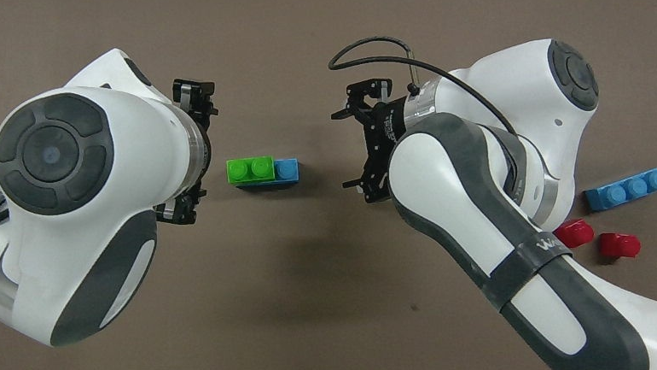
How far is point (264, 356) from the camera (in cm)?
82.8
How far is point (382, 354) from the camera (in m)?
0.830
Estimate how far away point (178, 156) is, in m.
0.435
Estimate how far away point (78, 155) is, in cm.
32.4
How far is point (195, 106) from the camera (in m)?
0.621
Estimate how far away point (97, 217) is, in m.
0.344
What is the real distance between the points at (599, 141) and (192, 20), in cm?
62.9
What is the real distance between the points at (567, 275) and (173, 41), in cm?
66.8
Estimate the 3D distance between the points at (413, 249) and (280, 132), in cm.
25.8
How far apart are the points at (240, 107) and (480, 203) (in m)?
0.506
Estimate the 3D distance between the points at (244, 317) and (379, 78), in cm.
40.2
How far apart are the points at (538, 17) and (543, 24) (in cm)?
1.3
